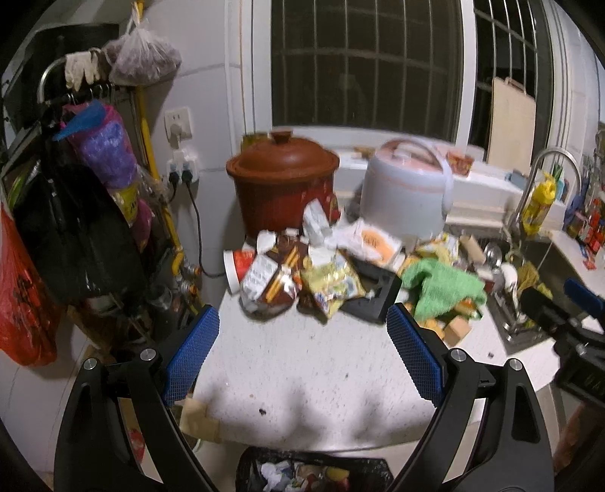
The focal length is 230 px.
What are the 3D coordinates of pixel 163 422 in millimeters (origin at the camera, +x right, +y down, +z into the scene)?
(-38, 48, 41)

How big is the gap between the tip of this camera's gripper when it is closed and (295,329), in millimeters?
236

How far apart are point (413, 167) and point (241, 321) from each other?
1.336 ft

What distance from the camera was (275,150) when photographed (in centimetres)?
40.0

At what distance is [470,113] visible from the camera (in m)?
0.513

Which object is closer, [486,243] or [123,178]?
[123,178]

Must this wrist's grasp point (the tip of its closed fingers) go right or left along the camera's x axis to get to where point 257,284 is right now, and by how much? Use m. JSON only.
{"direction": "left", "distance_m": 0.070}

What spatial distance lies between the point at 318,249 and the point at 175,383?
1.202 feet

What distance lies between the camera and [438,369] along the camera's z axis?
6.2 cm

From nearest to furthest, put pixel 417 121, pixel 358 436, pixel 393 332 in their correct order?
pixel 393 332
pixel 358 436
pixel 417 121

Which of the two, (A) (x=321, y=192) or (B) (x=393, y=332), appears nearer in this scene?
(B) (x=393, y=332)

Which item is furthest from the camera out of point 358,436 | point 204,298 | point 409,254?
point 204,298

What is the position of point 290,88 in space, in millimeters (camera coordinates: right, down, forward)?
(-41, -466, 575)

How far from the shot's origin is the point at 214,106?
490mm

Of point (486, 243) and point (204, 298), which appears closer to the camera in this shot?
point (486, 243)

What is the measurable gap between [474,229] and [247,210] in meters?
0.651

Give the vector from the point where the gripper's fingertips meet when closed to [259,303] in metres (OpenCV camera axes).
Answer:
(-0.063, 0.046, 0.188)

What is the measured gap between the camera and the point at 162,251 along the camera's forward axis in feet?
2.249

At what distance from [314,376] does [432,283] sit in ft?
0.731

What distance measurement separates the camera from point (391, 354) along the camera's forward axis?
303 millimetres

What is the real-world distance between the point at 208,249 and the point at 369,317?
0.622m

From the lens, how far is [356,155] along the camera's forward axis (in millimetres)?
631

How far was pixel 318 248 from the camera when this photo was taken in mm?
422

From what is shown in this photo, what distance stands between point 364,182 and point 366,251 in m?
0.162

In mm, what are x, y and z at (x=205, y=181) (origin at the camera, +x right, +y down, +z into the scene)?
(-288, -190, 618)

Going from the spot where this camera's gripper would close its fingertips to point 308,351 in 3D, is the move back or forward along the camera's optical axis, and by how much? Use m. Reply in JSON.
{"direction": "forward", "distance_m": 0.184}

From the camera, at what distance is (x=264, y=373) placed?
28.5 cm
